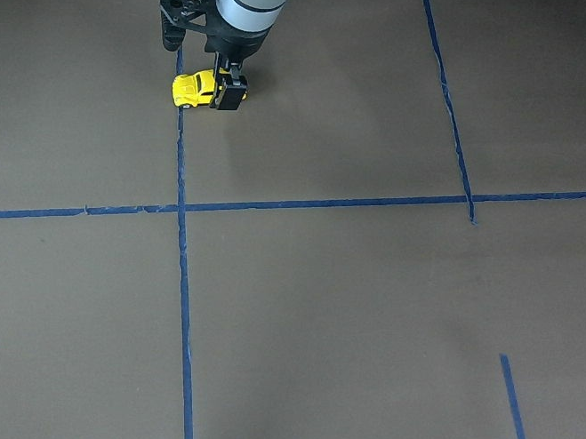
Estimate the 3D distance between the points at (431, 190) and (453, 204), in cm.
3.5
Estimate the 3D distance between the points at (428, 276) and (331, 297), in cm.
13.4
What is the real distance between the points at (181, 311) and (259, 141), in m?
0.258
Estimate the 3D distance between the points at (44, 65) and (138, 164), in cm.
21.6
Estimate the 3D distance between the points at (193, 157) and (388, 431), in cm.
42.0
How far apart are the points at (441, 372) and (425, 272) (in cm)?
12.4
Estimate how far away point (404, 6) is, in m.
0.987
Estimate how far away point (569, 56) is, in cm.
96.6
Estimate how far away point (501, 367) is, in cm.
76.3
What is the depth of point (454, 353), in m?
0.771
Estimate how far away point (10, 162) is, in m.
0.850
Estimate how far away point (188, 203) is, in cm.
83.6
